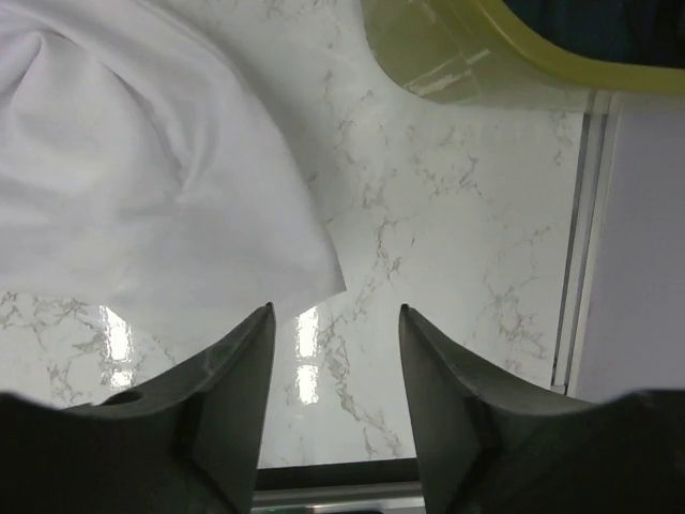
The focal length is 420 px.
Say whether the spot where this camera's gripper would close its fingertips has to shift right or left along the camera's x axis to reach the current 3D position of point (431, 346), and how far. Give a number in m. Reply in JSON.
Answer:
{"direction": "right", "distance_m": 0.024}

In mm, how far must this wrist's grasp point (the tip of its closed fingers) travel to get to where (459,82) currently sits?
149

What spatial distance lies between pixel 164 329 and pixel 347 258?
0.15 meters

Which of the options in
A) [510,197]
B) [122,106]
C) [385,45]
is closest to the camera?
[385,45]

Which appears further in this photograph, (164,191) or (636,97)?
(164,191)

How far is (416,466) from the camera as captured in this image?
36.4 centimetres

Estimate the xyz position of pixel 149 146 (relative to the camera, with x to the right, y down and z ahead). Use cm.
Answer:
(-13.2, -7.7, 28.6)

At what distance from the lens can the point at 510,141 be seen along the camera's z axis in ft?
1.05

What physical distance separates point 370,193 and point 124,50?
19.1 centimetres

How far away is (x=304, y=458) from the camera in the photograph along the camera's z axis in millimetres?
348

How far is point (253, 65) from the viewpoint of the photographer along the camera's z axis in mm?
285

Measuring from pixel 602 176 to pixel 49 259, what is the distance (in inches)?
16.84

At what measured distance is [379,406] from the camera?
34.8cm

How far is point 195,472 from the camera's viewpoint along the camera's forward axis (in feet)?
0.22

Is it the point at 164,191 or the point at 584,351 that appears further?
the point at 584,351

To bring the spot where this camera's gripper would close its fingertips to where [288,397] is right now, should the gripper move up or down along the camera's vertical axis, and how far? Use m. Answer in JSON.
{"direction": "down", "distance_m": 0.091}

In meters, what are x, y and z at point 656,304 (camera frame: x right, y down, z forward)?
(0.253, 0.037, 0.331)

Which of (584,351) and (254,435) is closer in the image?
(254,435)

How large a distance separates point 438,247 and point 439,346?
0.23m

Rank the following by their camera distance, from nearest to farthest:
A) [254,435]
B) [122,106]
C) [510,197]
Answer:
[254,435]
[122,106]
[510,197]

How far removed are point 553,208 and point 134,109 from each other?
322mm

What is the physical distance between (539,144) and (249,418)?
0.31 metres

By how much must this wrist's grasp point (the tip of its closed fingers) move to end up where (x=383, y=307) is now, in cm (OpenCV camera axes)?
(3.6, 1.9, 18.3)

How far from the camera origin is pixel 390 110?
0.30m

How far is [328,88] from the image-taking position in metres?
0.29

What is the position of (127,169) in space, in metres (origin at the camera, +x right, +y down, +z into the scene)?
(-0.147, -0.061, 0.287)

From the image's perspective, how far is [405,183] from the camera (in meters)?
0.32
